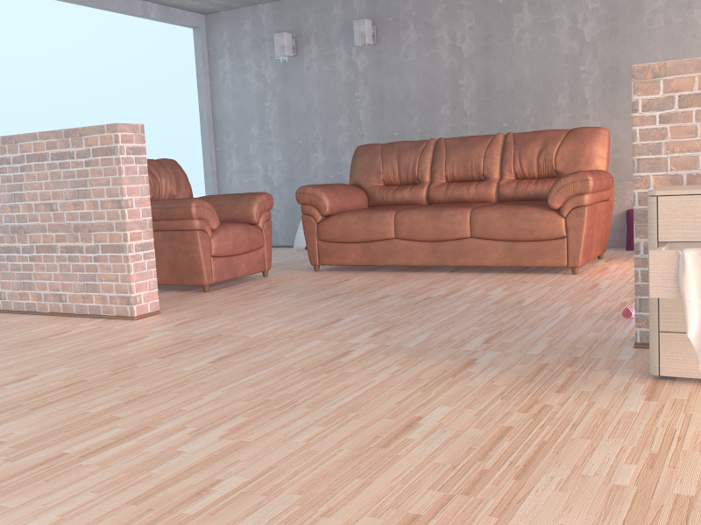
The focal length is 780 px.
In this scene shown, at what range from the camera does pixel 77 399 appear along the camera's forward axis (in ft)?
8.77

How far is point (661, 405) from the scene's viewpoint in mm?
2269

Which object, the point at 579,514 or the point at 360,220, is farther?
the point at 360,220

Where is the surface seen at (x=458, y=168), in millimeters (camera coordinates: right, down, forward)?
(827, -720, 5955)

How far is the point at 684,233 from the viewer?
7.94ft

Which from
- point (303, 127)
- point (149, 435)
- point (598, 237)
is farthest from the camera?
point (303, 127)

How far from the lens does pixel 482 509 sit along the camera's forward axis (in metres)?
1.64

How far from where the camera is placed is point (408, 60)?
7.15 meters

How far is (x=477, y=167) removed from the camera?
19.3ft

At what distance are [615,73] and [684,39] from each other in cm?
55

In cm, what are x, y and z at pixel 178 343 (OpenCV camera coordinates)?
(-78, 37, 352)

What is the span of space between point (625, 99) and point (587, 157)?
113 cm

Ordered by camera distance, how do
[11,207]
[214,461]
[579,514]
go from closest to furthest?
1. [579,514]
2. [214,461]
3. [11,207]

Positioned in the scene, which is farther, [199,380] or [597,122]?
[597,122]

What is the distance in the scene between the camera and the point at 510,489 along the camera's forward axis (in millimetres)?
1739

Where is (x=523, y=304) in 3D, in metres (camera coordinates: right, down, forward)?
(0.89, 0.22, 4.03)

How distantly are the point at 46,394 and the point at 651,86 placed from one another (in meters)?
2.45

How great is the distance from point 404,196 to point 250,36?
2962 mm

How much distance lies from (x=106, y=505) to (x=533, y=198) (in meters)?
4.38

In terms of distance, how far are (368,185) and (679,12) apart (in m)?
2.74

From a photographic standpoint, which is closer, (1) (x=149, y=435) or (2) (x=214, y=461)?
(2) (x=214, y=461)

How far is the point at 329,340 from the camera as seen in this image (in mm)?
3398

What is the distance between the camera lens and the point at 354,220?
5629 millimetres
